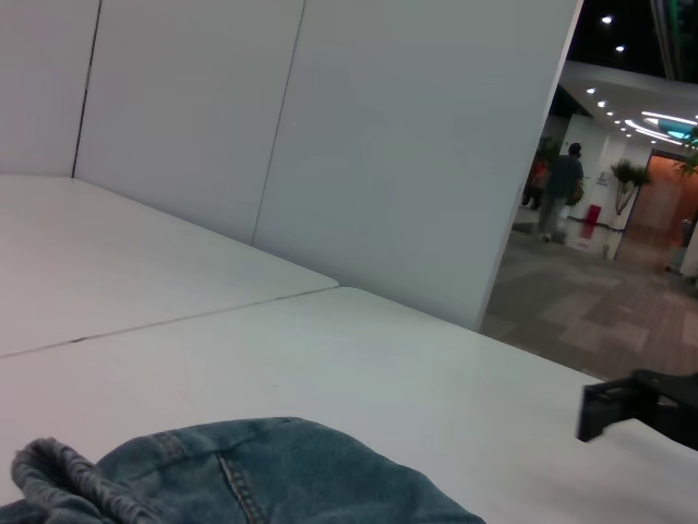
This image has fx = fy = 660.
Q1. depth of pixel (500, 484)
A1. approx. 48.4 centimeters

Q2. If you measured from the camera, would pixel (441, 367) or pixel (233, 461) be closer?
A2. pixel (233, 461)

Q3. For pixel (36, 186) and pixel (419, 272), whose distance to the camera is larger?
A3. pixel (36, 186)

Q4. How far away from the viewer does pixel (422, 64) sit?
A4. approx. 91.3 centimeters

Q5. Looking at this photo, what's the depth of pixel (646, 321)?
A5. approx. 417.6 centimeters

Q6. I need the actual distance from pixel (233, 461) to pixel (646, 321), not the on-screen one.
A6. approx. 427.6 centimeters

Q7. Measure pixel (422, 64) to pixel (419, 272), straight line.
A7. approx. 28.5 centimeters

